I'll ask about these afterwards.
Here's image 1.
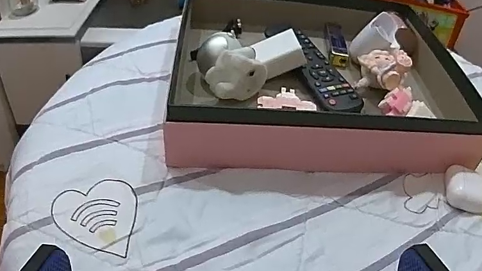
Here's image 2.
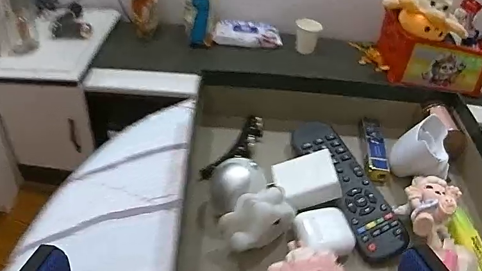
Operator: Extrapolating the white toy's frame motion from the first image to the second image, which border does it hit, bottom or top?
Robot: Bottom
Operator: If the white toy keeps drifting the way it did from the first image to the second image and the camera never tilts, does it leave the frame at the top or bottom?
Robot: Bottom
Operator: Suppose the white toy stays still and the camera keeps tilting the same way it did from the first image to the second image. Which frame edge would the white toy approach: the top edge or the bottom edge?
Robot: The bottom edge
